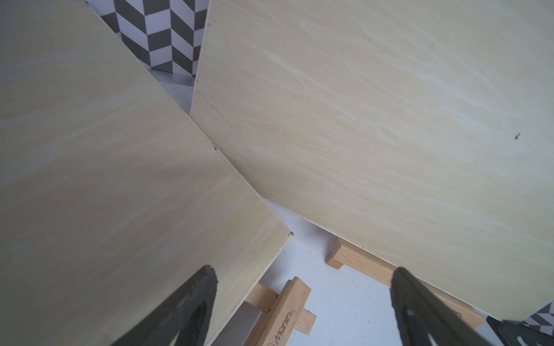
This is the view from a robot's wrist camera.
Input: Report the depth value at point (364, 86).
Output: Close to 14.8 cm.
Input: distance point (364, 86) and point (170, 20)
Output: I get 25.9 cm.
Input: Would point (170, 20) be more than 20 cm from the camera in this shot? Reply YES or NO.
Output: YES
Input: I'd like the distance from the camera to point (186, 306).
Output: Its depth is about 7.6 cm.
